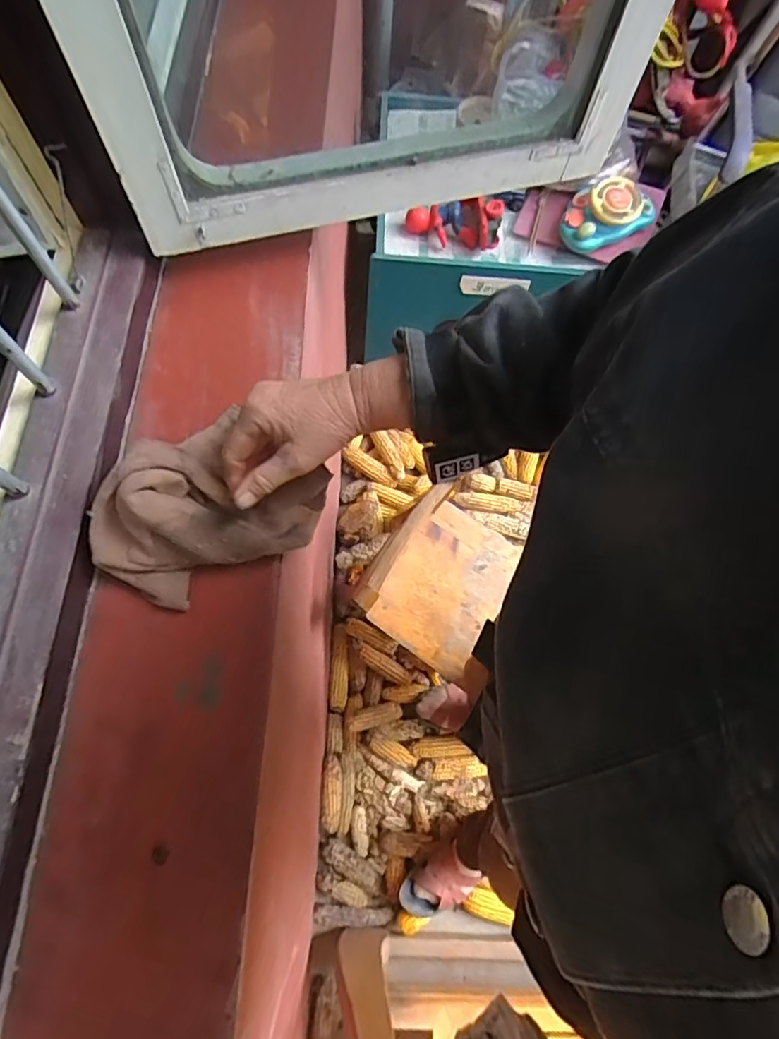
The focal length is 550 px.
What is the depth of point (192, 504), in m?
0.438
